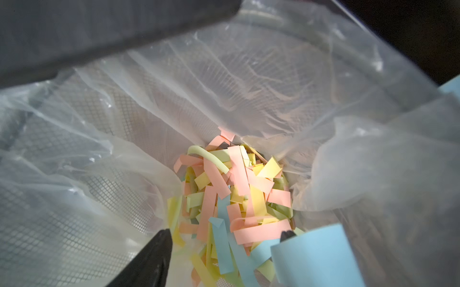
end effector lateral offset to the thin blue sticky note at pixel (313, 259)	right by 3 cm
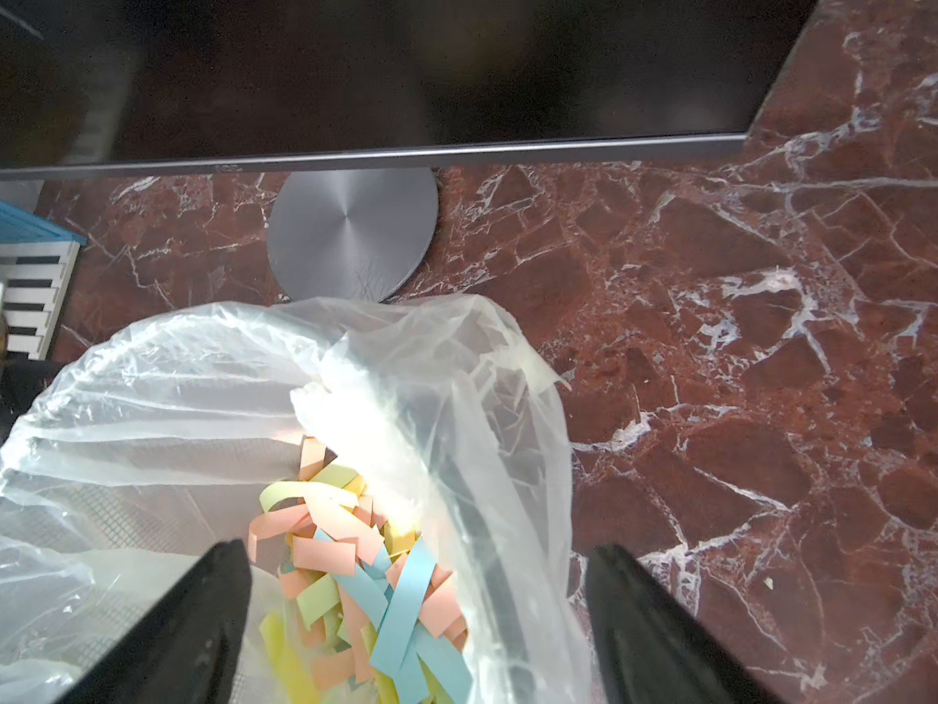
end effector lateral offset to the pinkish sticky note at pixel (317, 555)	left by 7 cm
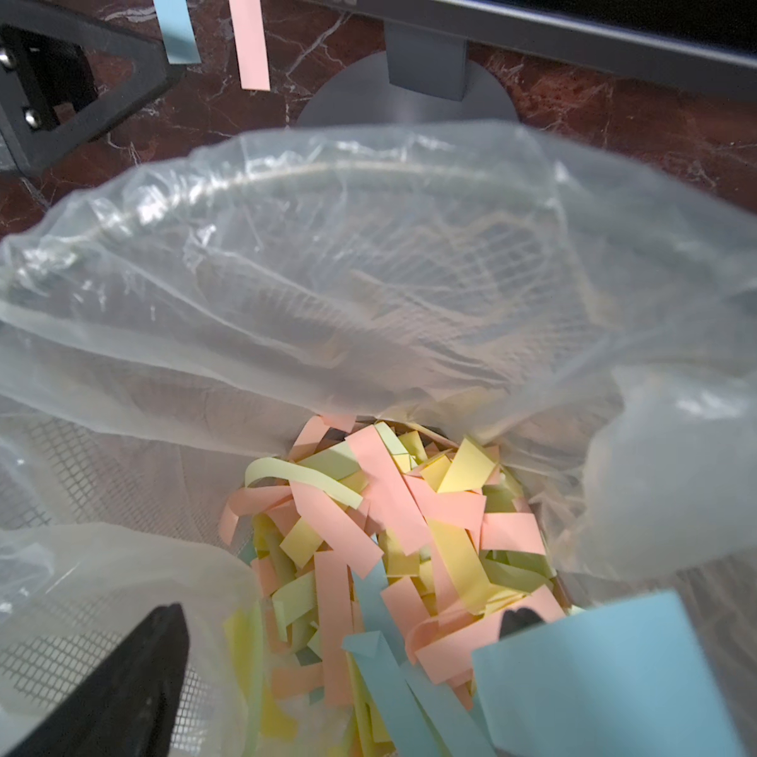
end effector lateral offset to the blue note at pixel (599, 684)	right by 3 cm
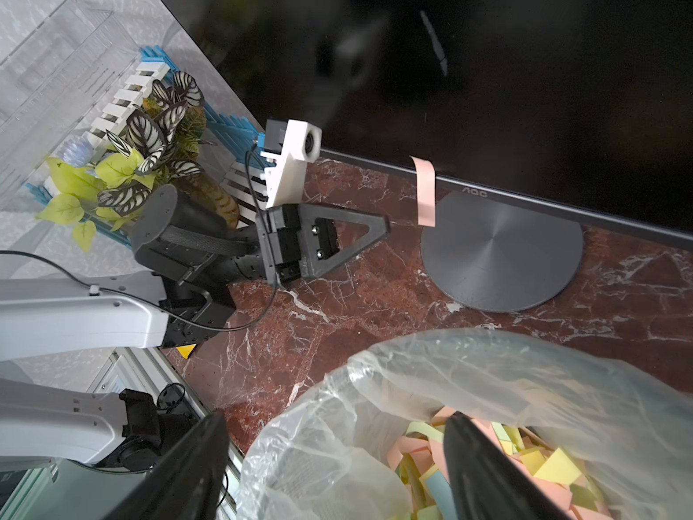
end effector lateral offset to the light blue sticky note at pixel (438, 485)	right by 10 cm
